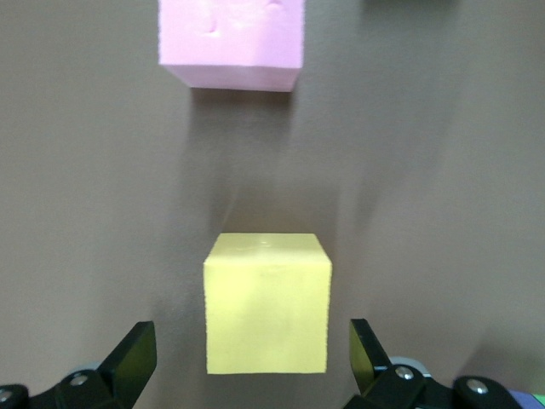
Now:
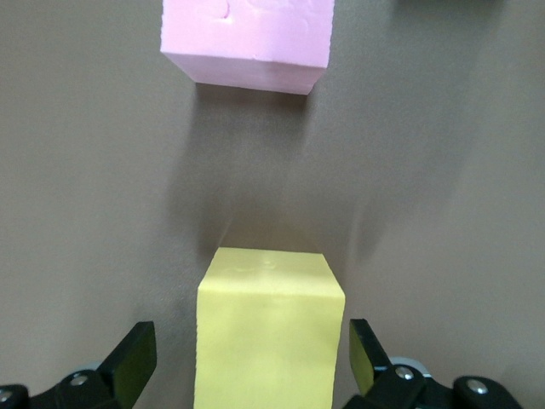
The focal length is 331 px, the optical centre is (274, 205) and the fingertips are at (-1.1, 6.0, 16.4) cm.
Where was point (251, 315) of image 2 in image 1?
[251, 284]
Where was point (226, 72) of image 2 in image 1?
[216, 77]
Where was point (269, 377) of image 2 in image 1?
[270, 337]
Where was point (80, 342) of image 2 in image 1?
[101, 328]
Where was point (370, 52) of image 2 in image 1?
[344, 50]
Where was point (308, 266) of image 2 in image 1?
[300, 243]
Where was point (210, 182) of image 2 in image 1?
[210, 175]
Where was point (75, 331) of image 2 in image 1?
[96, 319]
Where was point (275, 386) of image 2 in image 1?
[276, 346]
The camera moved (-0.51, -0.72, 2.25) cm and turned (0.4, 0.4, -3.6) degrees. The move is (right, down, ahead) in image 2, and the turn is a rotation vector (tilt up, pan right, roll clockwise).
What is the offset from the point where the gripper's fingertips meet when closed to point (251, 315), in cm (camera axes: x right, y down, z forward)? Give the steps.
In image 1: (251, 284)
Lens distortion: small
Without the rotation = (251, 284) rotated by (-0.4, -0.4, 3.6) degrees = (244, 285)
Disparity in y = 285 − 315 = -30 px
Pixels from centre = 285 − 205 = 80 px
Depth = (focal length × move down − pixels from centre × move ahead) ÷ disparity = (331 × (-0.72) − 80 × 2.25) ÷ (-30) = (-238.32 − 180) ÷ (-30) = -418.32 ÷ (-30) = 13.9 cm
Right of the camera = (x − centre x) × depth ÷ focal length = (251 − 274) × 13.9 ÷ 331 = -1.0 cm
Down from the camera = (y − centre y) × depth ÷ focal length = (315 − 205) × 13.9 ÷ 331 = 4.6 cm
Offset = (right, down, depth) − fingertips = (-1.0, 4.6, 13.9) − (-1.1, 6.0, 16.4) = (0.1, -1.4, -2.5) cm
Between the fingers? maybe
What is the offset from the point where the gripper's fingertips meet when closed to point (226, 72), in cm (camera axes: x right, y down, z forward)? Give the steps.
In image 1: (216, 77)
Lens distortion: small
Without the rotation = (216, 77) rotated by (-0.4, -0.4, 3.6) degrees = (222, 76)
Disparity in x = 222 − 226 = -4 px, too small to triangulate
Depth ≈ 14.9 cm
Right of the camera = (x − centre x) × depth ÷ focal length = (226 − 274) × 14.9 ÷ 331 = -2.2 cm
Down from the camera = (y − centre y) × depth ÷ focal length = (72 − 205) × 14.9 ÷ 331 = -6.0 cm
Offset = (right, down, depth) − fingertips = (-2.2, -6.0, 14.9) − (-1.1, 6.0, 16.4) = (-1.1, -12.0, -1.5) cm
Between the fingers? no
